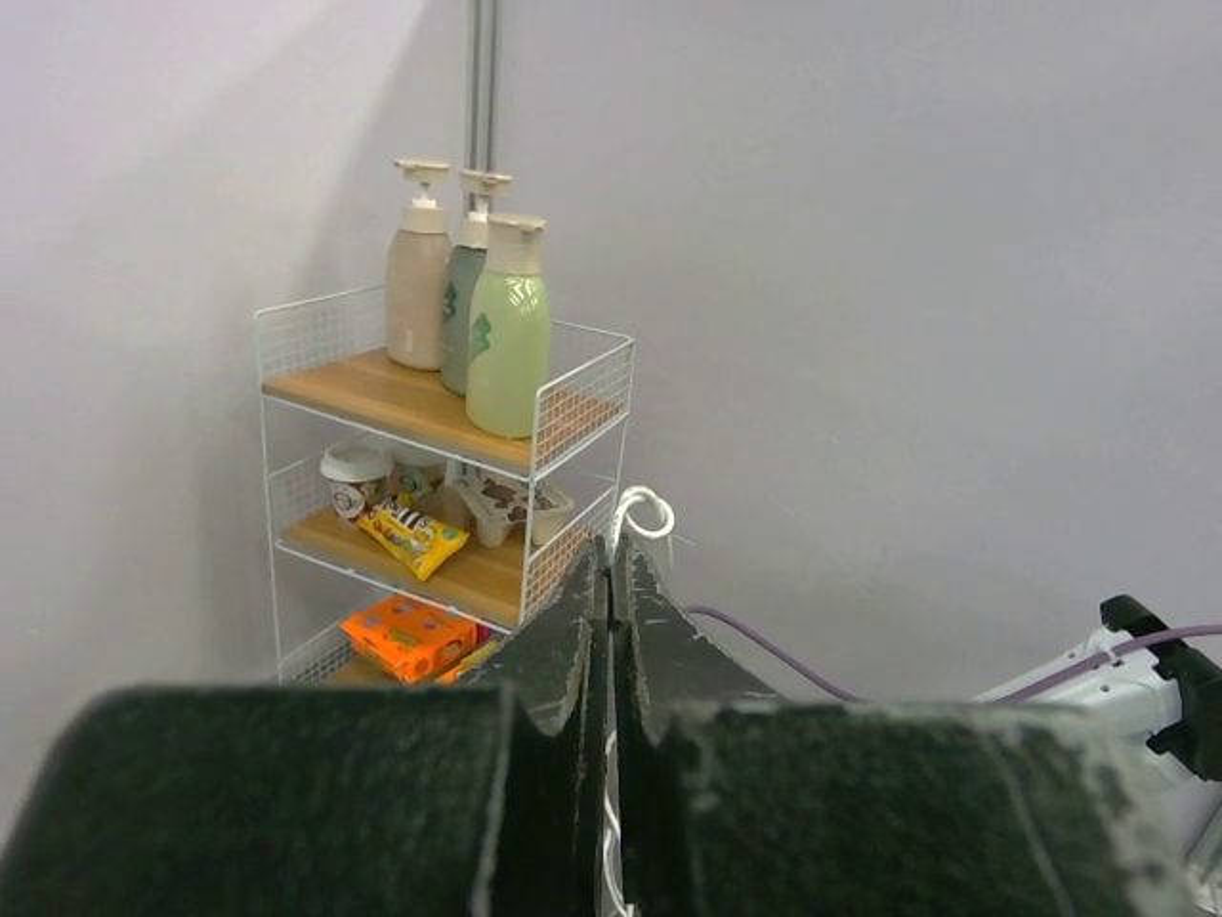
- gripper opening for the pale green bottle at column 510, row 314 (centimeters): 6.8
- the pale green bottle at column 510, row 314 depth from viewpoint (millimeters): 609
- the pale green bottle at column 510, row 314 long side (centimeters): 18.1
